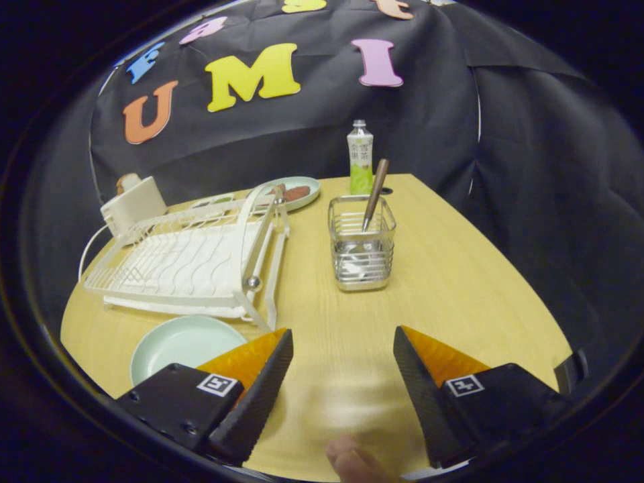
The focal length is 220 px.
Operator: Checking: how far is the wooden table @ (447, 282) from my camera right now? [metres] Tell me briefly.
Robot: That's 0.254 m.
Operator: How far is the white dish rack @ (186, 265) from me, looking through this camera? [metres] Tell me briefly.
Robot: Looks like 0.333 m.
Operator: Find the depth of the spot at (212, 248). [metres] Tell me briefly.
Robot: The depth is 0.370 m.
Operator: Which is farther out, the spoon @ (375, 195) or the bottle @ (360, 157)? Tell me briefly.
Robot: the bottle
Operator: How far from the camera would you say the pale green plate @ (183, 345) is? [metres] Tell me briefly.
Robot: About 0.184 m.
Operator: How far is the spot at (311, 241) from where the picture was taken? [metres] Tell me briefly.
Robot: Estimated at 0.382 m.
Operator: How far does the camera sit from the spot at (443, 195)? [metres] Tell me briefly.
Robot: 0.781 m or so.
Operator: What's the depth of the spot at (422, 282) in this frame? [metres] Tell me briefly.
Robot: 0.263 m.
